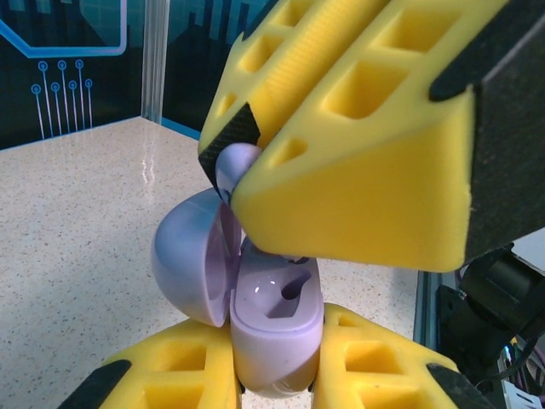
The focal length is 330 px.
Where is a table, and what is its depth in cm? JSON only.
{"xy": [77, 214], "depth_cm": 46.8}
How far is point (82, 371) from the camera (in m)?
0.29
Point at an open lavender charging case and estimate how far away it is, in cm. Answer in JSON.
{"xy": [272, 319], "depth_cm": 6.4}
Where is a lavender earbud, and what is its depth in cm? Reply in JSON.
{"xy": [237, 161], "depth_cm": 6.3}
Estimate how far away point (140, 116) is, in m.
0.86
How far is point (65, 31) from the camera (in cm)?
60.4
